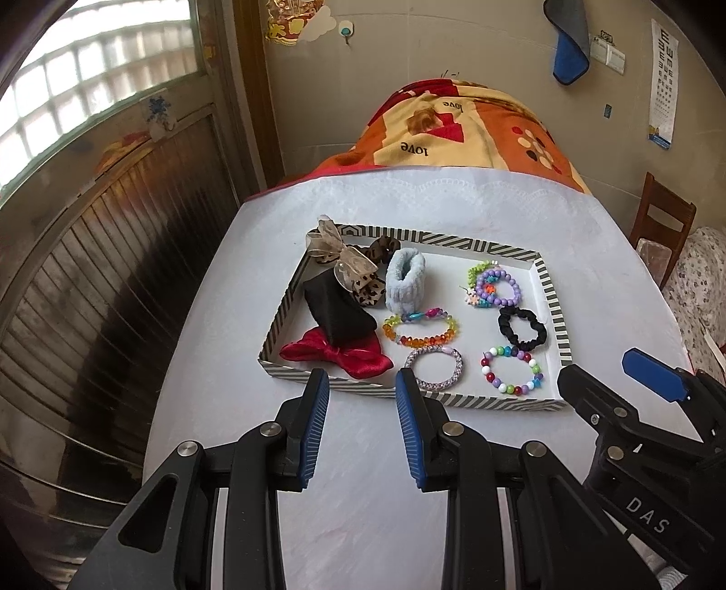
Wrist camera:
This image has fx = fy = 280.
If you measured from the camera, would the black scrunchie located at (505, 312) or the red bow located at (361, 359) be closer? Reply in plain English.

Looking at the black scrunchie located at (505, 312) and the red bow located at (361, 359), what sits nearer the lens is the red bow.

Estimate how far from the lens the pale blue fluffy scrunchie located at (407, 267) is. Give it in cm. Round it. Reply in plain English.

The range from the camera to the pale blue fluffy scrunchie located at (407, 267) is 33 cm.

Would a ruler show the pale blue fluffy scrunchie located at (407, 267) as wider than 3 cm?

yes

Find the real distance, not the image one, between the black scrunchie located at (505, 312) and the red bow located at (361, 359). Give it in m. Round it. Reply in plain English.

The real-world distance between the black scrunchie located at (505, 312) and the red bow located at (361, 359) is approximately 0.19 m.

